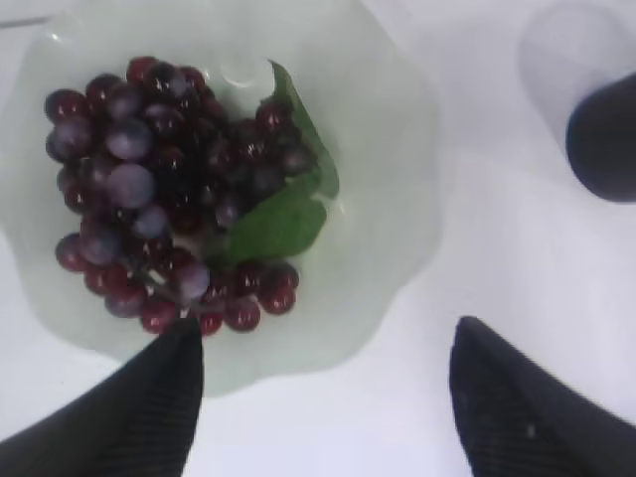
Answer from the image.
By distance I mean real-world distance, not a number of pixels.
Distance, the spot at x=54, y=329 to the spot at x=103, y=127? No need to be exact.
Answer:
The distance is about 12 centimeters.
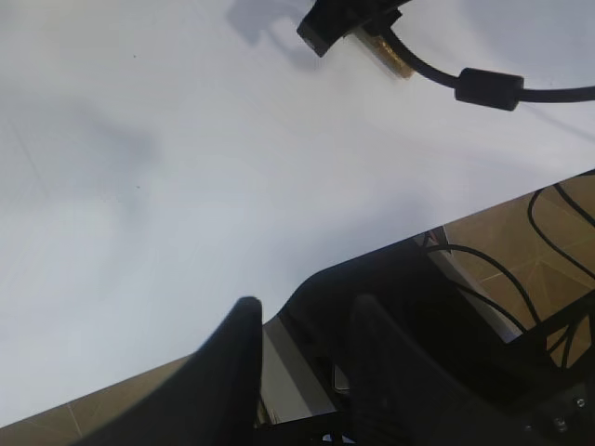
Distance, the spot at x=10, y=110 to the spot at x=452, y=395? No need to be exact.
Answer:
The distance is about 33 centimeters.
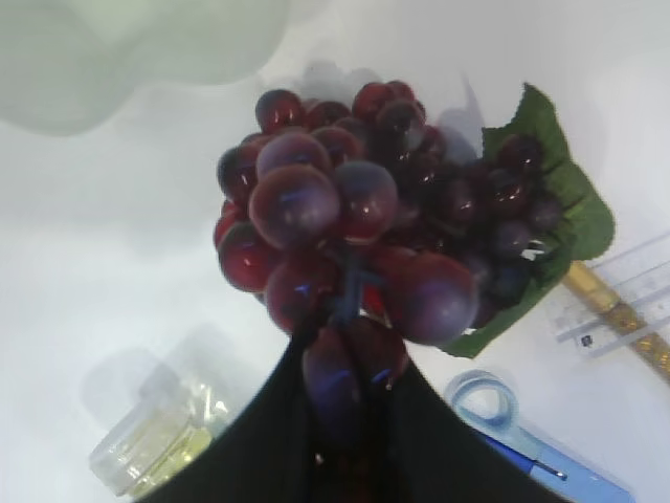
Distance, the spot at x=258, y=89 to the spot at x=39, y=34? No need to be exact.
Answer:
The distance is about 9 centimeters.
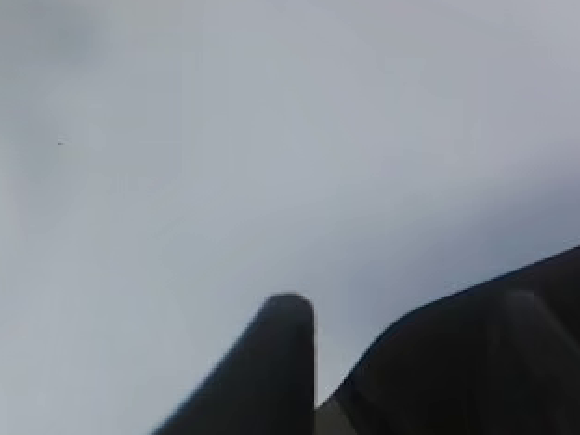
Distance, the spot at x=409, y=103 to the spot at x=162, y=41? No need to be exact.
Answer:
The distance is about 10 centimeters.
